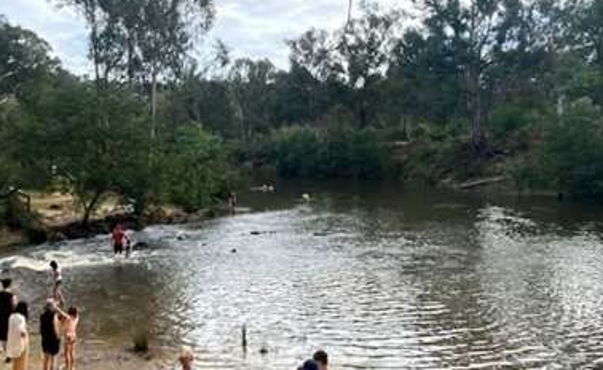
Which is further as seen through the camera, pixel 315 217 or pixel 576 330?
pixel 315 217

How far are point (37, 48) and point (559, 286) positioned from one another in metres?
49.6

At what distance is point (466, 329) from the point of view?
51.5 ft

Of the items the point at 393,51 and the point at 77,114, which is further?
the point at 393,51

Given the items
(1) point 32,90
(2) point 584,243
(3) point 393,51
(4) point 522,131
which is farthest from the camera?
(3) point 393,51

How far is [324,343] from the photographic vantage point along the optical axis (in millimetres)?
14635

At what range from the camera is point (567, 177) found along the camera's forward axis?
4406 cm

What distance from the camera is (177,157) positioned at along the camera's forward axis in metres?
36.9

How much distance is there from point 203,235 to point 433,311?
54.2ft

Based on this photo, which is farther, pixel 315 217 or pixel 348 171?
pixel 348 171

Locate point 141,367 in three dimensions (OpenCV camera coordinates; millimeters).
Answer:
(-3178, 3556, 12780)

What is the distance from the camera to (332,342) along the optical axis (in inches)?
580

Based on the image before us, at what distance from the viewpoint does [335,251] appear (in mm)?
26776

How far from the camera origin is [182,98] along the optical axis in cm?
7599

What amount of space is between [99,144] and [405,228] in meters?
16.0

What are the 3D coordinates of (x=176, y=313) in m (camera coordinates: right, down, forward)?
(-3.35, 3.36, 17.14)

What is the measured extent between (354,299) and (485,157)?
47.9 meters

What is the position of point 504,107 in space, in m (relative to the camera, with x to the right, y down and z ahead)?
(20.31, -7.97, 66.16)

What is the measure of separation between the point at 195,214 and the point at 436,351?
26.8 metres

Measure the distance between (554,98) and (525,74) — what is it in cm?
448

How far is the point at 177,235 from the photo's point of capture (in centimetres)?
3130

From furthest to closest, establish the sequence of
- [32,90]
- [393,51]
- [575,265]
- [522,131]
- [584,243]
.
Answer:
[393,51], [522,131], [32,90], [584,243], [575,265]

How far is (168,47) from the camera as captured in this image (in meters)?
44.9
